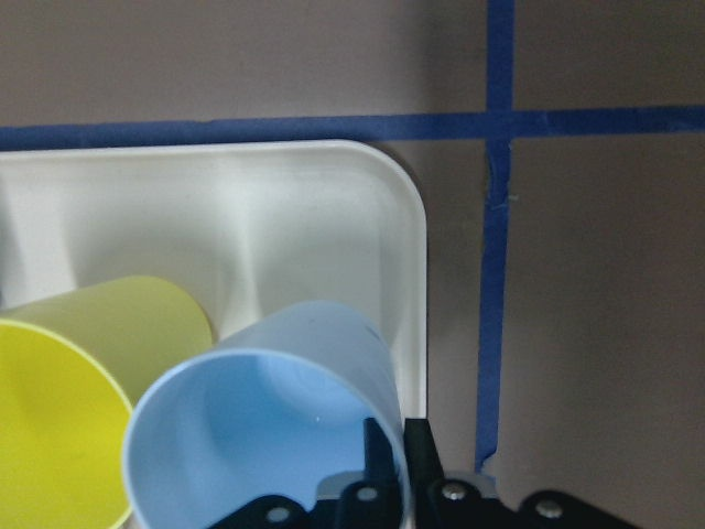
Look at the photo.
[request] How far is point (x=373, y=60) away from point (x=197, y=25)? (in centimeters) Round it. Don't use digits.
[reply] seven centimetres
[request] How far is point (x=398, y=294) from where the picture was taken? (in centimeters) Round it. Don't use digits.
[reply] twenty-one centimetres
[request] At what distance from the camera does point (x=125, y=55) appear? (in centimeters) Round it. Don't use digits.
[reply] twenty centimetres
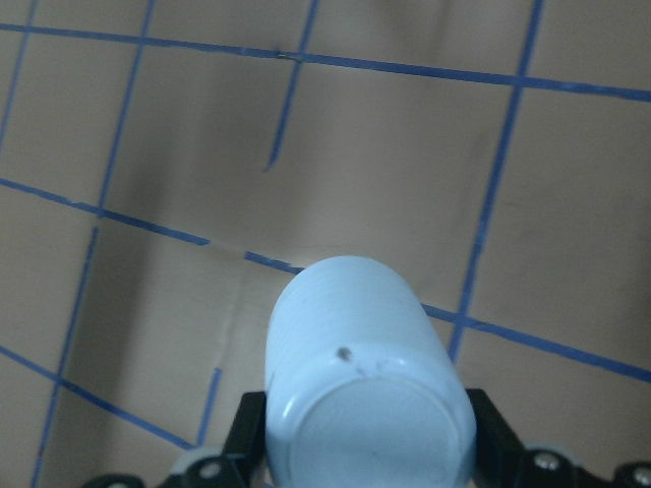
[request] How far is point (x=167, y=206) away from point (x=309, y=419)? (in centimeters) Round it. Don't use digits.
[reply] fifty-two centimetres
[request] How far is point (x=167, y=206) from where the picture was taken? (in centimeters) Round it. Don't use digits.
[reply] sixty centimetres
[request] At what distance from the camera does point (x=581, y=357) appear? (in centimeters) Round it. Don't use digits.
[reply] forty-one centimetres
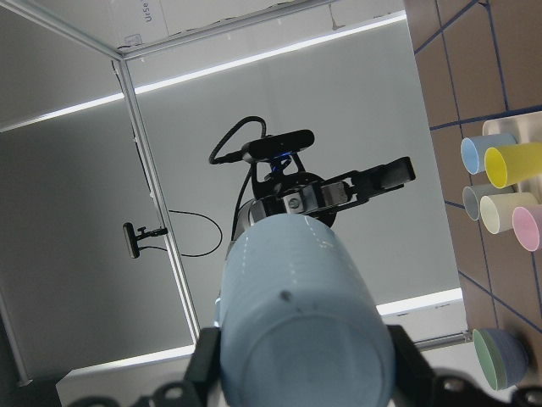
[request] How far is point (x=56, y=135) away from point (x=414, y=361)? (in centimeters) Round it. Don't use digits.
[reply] two hundred eighty-five centimetres
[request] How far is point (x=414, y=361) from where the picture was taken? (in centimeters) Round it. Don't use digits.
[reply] twelve centimetres
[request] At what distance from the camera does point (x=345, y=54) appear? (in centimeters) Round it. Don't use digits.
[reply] two hundred thirty-two centimetres
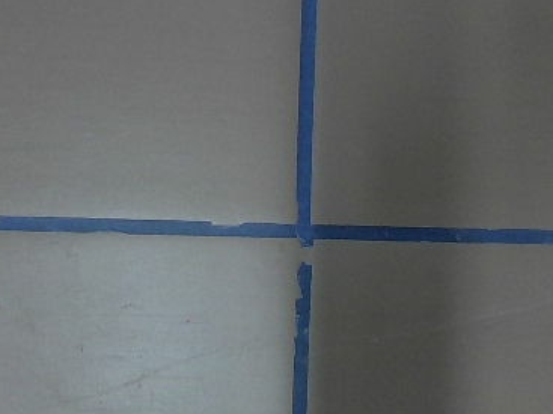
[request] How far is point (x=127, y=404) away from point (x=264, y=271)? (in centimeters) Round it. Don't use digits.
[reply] thirteen centimetres
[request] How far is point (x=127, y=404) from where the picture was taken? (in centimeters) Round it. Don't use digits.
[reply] forty-nine centimetres
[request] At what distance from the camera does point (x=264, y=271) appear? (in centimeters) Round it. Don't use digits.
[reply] forty-eight centimetres
